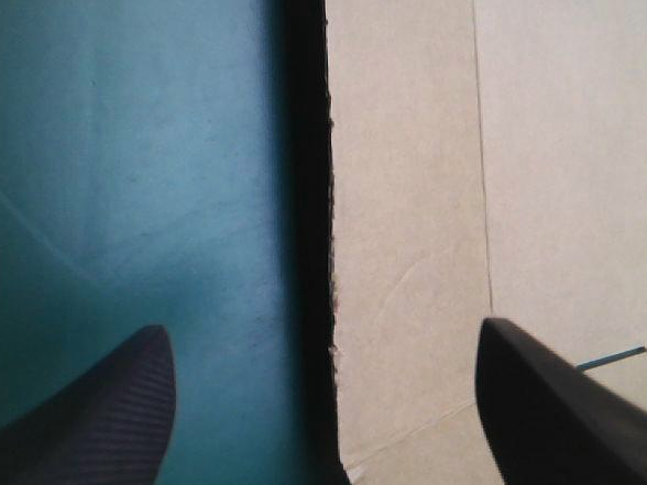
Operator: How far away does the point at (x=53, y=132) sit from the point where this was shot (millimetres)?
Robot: about 181 millimetres
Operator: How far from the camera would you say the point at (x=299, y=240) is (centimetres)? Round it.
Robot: about 22 centimetres
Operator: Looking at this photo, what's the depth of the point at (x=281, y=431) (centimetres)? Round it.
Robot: about 22 centimetres
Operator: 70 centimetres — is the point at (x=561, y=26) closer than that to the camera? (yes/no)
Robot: yes
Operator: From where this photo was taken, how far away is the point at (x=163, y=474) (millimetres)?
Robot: about 199 millimetres
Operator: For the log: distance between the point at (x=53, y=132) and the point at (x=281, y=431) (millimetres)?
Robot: about 139 millimetres
